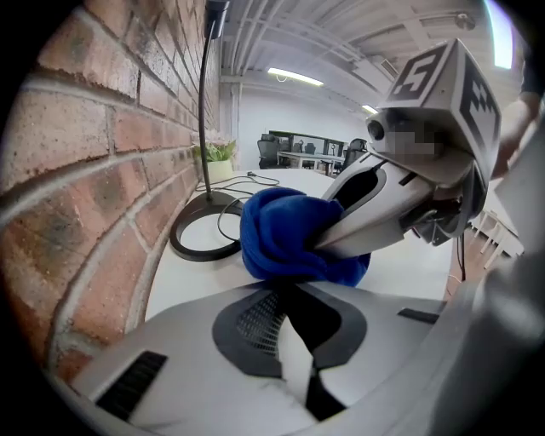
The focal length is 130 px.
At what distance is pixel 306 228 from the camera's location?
10.7 cm

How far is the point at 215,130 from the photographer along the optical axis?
1.274 feet

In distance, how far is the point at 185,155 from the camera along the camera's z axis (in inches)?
11.76

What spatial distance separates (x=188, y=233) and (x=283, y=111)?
13.885 feet

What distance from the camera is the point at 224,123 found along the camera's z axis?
2824mm

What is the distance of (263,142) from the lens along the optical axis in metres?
2.665

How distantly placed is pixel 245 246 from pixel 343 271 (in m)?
0.093

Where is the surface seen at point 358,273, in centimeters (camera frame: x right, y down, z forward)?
(7.7, 6.2, 11.4)

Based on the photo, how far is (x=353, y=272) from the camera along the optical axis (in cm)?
11.2

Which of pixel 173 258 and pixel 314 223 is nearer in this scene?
pixel 314 223

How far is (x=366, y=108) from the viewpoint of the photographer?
3.279 m

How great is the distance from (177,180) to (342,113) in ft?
18.008

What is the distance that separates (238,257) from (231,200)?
0.151m

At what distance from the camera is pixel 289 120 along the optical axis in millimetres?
3342

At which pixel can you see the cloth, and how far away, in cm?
(286, 234), 10.4 cm

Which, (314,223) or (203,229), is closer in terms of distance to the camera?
(314,223)

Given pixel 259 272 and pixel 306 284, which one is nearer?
pixel 306 284

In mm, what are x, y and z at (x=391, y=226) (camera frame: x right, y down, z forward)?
(79, 10, 77)
